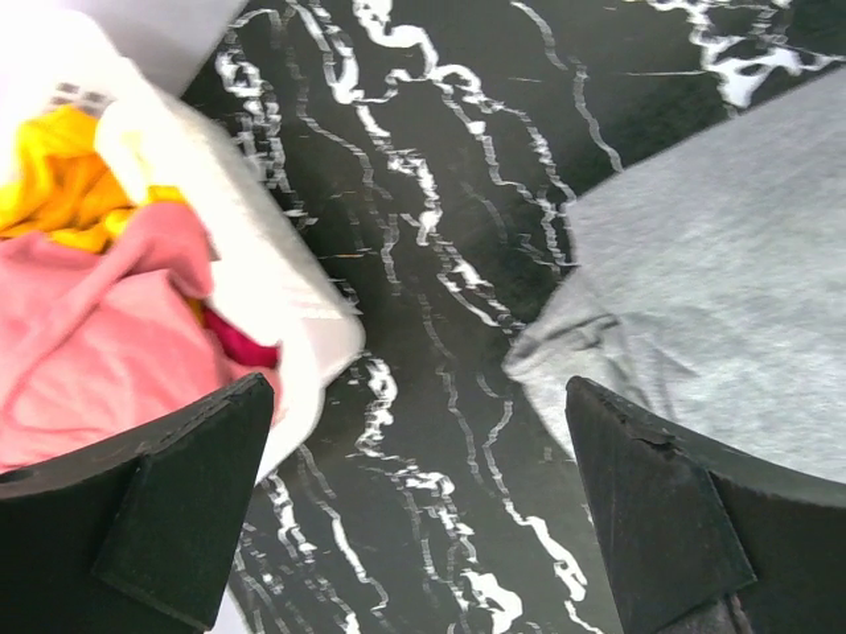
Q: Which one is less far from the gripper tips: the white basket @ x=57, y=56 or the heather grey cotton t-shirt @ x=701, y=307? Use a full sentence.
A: Between the white basket @ x=57, y=56 and the heather grey cotton t-shirt, the end effector is closest to the heather grey cotton t-shirt.
